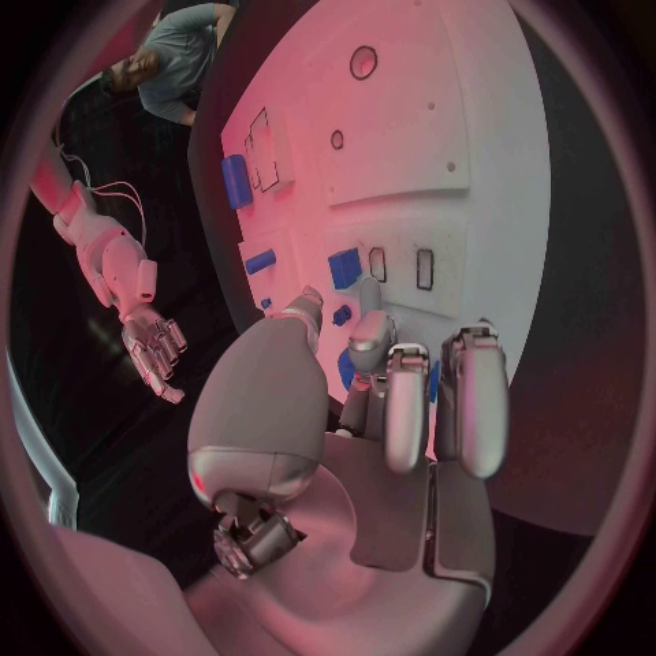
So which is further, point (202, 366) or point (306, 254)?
point (202, 366)

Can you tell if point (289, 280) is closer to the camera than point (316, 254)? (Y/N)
N

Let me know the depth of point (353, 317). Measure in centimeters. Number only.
19.4

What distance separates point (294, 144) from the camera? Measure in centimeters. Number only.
14.3

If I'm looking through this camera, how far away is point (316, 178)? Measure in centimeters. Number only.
14.6

